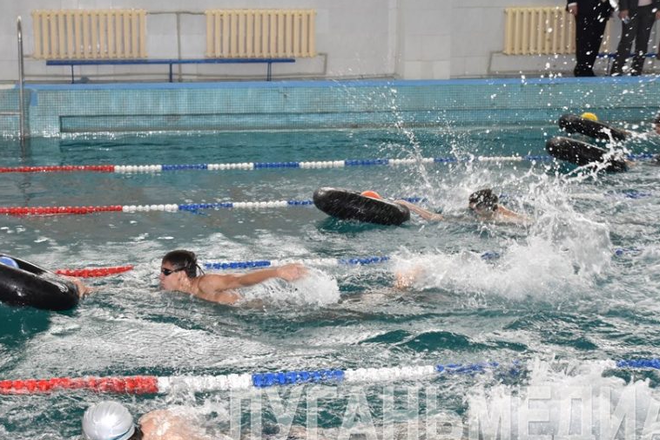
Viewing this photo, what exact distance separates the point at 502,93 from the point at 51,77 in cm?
504

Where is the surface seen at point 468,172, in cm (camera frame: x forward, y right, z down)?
(849, 112, -39)

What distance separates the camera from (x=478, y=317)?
15.4ft

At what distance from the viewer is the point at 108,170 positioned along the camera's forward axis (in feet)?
27.3

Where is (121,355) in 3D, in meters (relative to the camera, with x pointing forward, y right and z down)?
(4.23, -0.86, 0.56)

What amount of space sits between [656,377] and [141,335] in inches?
82.6

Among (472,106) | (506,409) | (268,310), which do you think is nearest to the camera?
(506,409)

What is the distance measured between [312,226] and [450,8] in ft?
20.6

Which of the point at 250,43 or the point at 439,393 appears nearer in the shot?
the point at 439,393

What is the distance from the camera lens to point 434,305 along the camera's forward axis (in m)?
4.82

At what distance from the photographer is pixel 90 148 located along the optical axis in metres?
9.40

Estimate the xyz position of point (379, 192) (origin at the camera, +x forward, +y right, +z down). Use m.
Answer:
(7.60, 0.36, -0.20)

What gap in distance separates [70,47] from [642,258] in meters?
7.67

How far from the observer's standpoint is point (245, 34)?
11845 mm

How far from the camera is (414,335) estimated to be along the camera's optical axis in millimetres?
4454

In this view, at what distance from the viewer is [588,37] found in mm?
11723

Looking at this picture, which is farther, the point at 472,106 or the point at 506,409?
the point at 472,106

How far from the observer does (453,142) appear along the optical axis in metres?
9.99

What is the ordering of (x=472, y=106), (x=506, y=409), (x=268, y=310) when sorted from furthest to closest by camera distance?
(x=472, y=106) → (x=268, y=310) → (x=506, y=409)

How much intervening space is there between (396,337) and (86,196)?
3.60 m

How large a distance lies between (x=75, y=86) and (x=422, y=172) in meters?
4.18

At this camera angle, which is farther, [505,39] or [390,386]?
[505,39]

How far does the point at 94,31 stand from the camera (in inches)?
450
